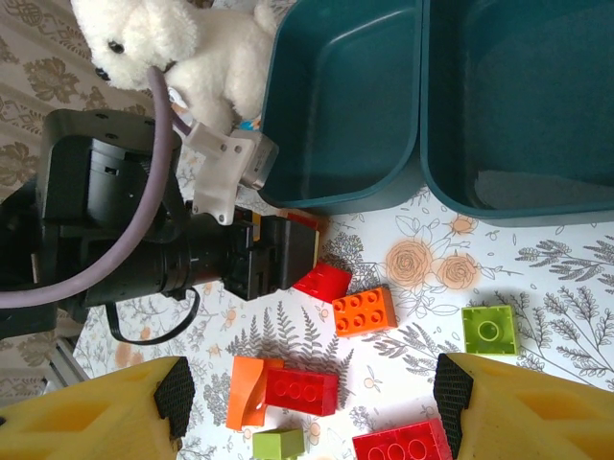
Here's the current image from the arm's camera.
Would it be wrong to say the green lego at [489, 328] is in the left half of the picture?
A. yes
B. no
A
Moving a pointer leftward across the image, is the green lego at [489, 328] reached after the red lego at [305, 392]?
A. no
B. yes
A
